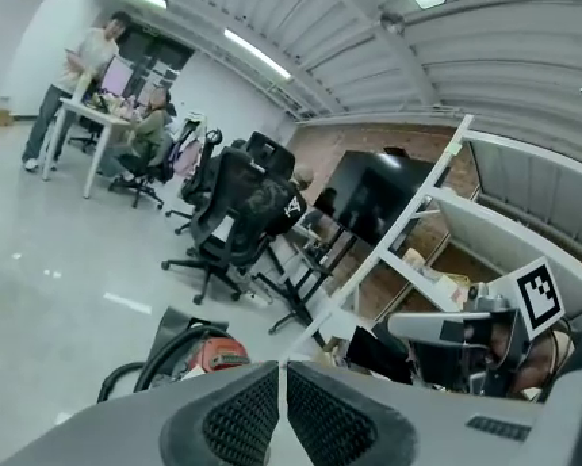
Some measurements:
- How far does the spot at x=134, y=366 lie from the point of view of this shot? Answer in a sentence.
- The camera sees the spot at x=134, y=366 at a depth of 671 millimeters.
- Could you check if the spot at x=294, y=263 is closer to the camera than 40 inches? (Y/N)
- N
